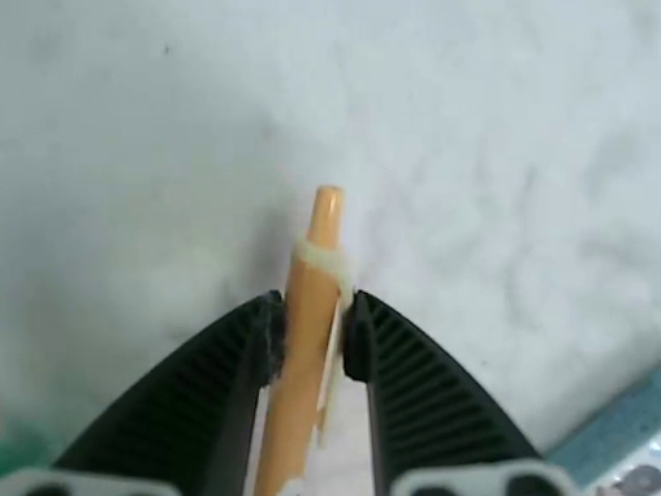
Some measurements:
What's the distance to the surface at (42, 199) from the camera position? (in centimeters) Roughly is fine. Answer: ~16 centimeters
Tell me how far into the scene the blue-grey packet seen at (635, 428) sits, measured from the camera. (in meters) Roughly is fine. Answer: ~0.17 meters
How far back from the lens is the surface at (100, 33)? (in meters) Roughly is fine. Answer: ~0.15 meters
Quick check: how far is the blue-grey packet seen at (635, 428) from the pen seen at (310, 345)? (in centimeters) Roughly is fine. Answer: ~10 centimeters
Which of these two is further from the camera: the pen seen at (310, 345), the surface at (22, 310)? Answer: The surface at (22, 310)
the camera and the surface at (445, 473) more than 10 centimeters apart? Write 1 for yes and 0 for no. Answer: 0
